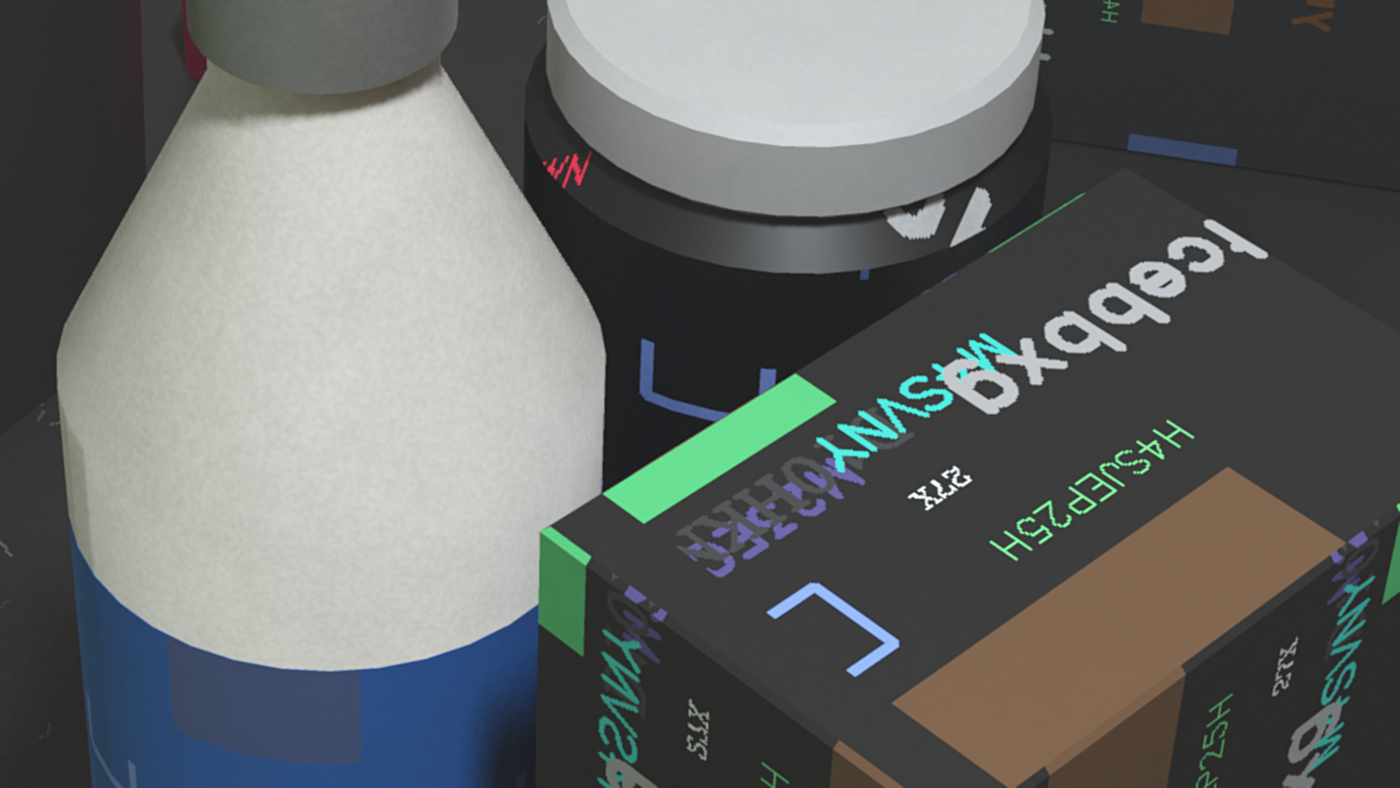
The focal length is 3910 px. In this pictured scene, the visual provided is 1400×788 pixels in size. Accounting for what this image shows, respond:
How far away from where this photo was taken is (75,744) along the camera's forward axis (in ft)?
2.013

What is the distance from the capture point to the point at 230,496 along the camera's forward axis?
0.441 metres

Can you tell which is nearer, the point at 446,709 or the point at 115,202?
the point at 446,709

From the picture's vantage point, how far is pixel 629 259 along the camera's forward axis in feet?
1.655

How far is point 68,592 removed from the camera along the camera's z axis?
639 mm

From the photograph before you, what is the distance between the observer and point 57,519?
652 mm

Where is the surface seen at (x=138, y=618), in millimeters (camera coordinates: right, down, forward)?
(-66, 26, 460)

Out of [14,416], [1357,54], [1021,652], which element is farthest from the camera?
[1357,54]

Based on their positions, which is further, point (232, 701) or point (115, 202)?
point (115, 202)

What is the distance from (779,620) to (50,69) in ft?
0.853

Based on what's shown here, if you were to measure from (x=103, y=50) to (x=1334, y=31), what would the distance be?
0.224 metres

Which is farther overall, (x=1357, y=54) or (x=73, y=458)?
(x=1357, y=54)

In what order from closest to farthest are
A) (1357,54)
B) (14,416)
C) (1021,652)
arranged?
(1021,652) → (14,416) → (1357,54)

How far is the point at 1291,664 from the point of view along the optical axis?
431 mm

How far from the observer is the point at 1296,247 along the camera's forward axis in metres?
0.721

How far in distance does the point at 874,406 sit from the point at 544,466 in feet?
0.130

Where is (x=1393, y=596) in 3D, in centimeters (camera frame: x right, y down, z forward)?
(7.8, 2.3, 44.2)

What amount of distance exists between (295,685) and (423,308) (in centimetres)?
5.0

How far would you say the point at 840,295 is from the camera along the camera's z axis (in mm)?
500

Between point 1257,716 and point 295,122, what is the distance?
4.89 inches

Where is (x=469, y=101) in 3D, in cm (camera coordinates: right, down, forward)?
(-4.4, -5.6, 74.5)

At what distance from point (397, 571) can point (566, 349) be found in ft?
0.109

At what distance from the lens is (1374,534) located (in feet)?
1.409
